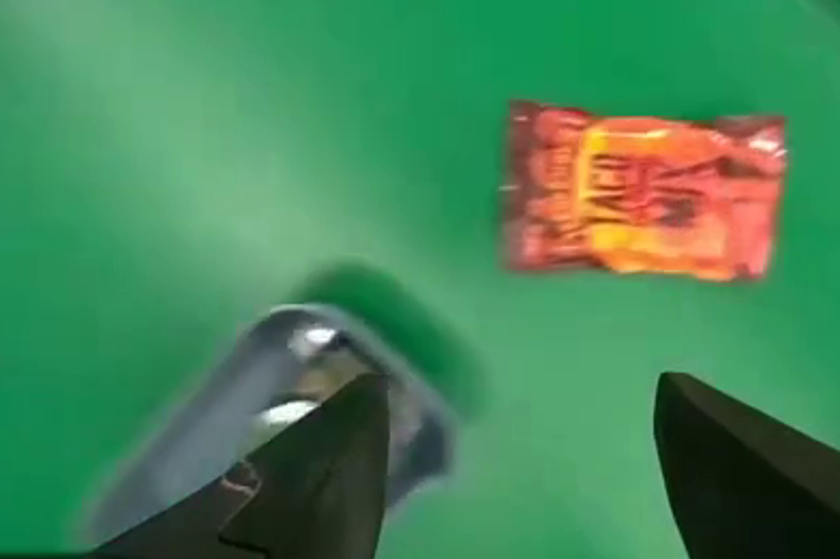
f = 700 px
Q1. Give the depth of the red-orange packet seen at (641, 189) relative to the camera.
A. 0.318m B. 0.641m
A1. A

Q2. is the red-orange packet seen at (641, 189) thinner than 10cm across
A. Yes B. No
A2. A

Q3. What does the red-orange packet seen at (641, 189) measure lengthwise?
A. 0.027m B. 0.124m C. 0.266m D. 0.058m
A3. B

